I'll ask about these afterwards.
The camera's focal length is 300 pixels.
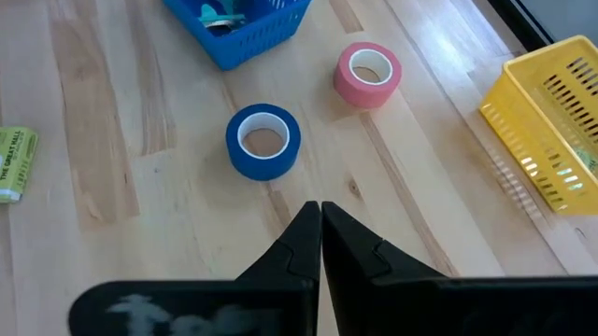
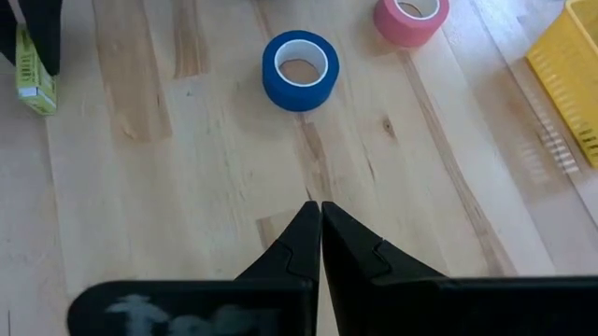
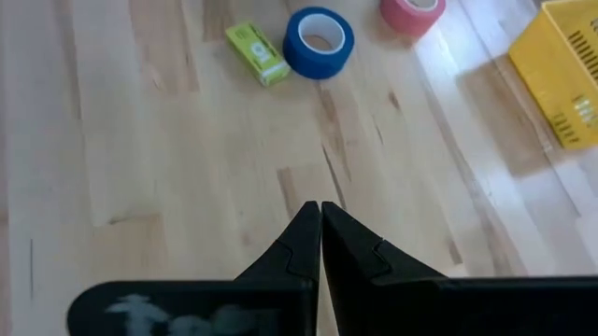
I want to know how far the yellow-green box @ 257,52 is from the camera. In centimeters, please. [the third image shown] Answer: It's 26 centimetres away.
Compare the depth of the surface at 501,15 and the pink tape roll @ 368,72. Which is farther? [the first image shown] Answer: The surface at 501,15 is deeper.
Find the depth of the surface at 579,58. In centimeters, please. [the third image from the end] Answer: Estimated at 30 centimetres.
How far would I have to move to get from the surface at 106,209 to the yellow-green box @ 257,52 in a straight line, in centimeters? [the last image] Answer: They're about 17 centimetres apart.
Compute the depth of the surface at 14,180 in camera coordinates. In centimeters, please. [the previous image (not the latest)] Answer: I'd estimate 21 centimetres.
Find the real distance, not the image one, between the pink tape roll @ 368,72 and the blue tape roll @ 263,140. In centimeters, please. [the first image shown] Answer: I get 13 centimetres.
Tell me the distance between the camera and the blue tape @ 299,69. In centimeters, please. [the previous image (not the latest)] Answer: The depth is 26 centimetres.
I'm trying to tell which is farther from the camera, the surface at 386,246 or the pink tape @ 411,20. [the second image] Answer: the pink tape @ 411,20
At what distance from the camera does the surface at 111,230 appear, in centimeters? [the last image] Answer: It's roughly 20 centimetres from the lens.
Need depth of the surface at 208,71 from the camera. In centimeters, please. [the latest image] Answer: The surface at 208,71 sits about 26 centimetres away.
